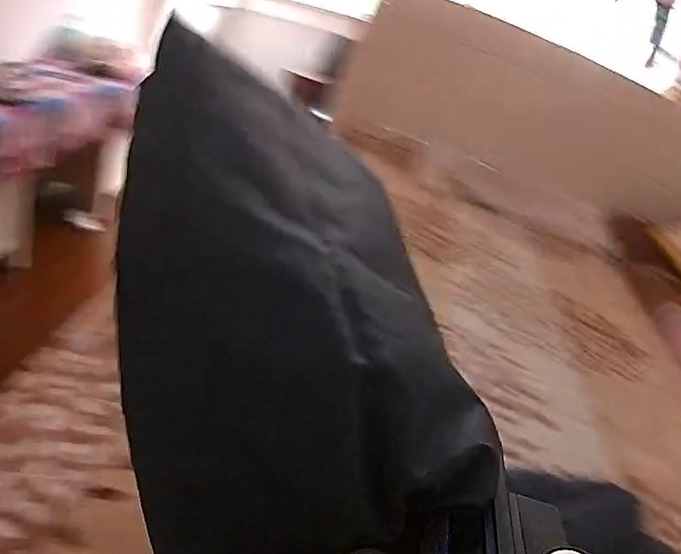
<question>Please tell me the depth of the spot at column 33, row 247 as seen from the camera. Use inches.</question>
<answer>63.5 inches.</answer>
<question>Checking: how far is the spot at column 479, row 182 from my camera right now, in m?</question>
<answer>1.648 metres.</answer>
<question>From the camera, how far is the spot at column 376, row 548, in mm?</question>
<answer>78 millimetres.</answer>
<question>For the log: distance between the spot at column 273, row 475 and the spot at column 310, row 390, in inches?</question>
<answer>0.6 inches.</answer>
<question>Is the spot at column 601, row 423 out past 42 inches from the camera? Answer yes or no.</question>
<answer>No.</answer>
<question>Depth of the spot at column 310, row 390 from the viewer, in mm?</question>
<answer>83 millimetres.</answer>
